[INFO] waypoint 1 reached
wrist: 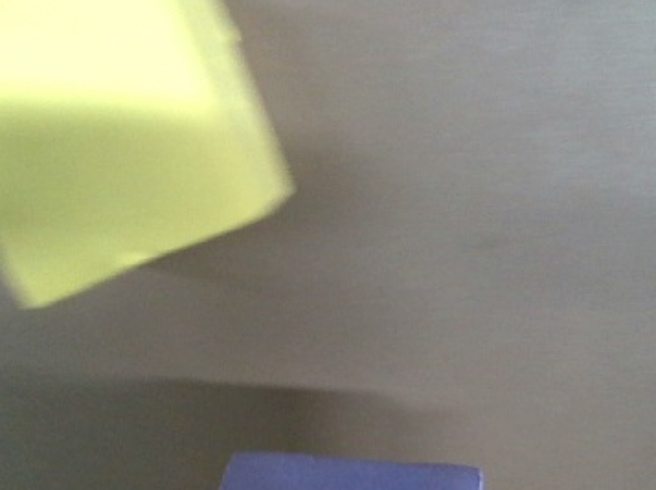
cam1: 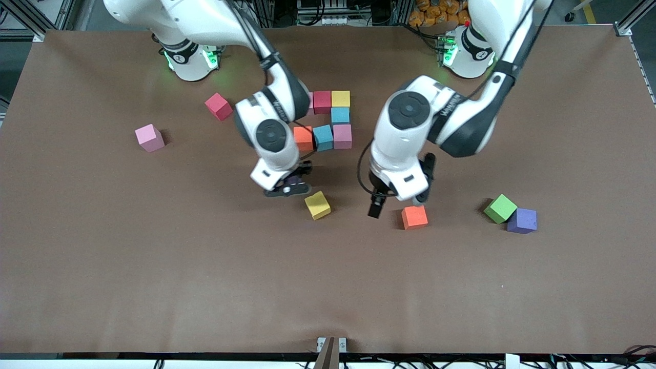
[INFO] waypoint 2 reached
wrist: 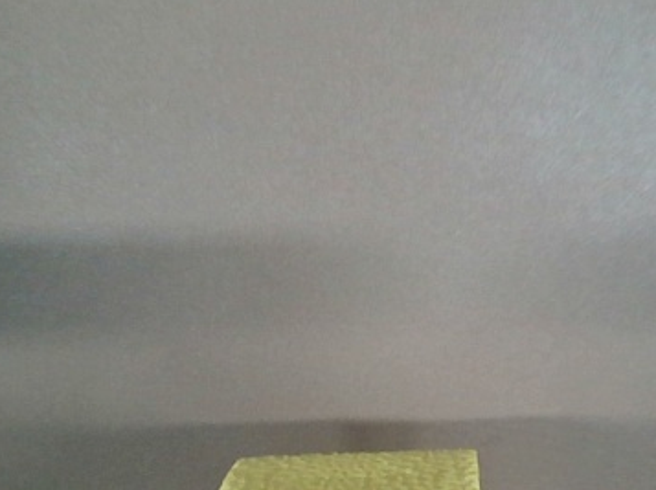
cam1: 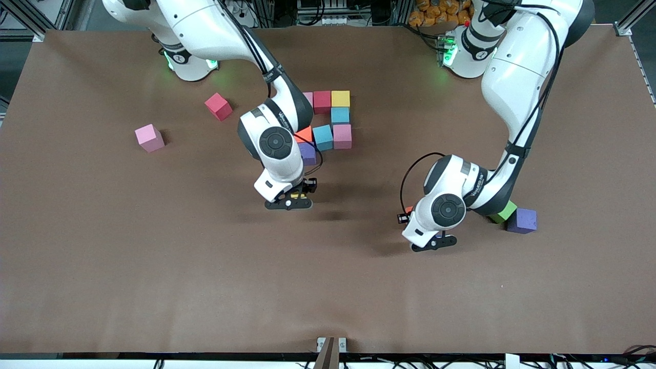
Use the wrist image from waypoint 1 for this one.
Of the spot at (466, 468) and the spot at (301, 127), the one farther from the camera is the spot at (301, 127).
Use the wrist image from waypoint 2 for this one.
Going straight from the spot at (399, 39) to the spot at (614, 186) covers 77 mm.
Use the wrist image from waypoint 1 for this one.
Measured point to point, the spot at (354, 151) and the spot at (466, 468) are 101 mm apart.
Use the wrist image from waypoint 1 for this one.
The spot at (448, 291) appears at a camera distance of 217 mm.
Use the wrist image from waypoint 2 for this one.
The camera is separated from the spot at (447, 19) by 209 mm.
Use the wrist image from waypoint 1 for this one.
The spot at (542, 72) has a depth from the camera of 204 mm.
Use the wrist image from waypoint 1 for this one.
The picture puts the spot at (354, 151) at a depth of 213 mm.
